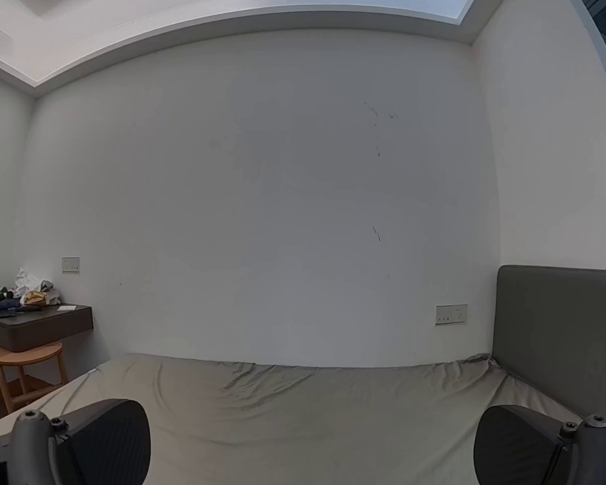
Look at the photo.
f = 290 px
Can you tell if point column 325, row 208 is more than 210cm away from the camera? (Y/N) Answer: N
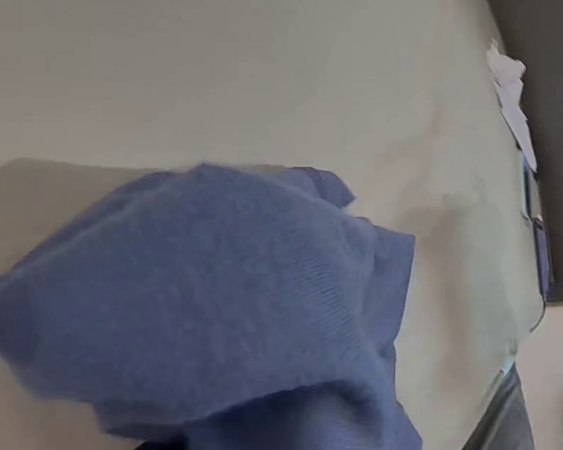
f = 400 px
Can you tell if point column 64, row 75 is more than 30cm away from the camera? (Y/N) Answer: N
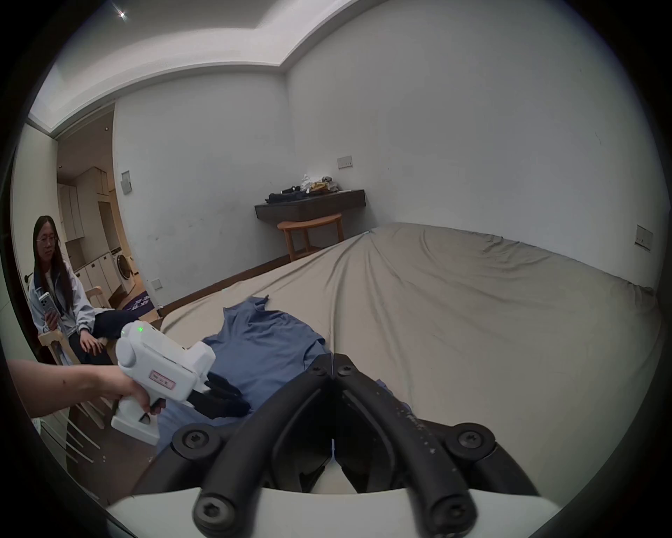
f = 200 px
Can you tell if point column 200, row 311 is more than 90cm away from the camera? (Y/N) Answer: N
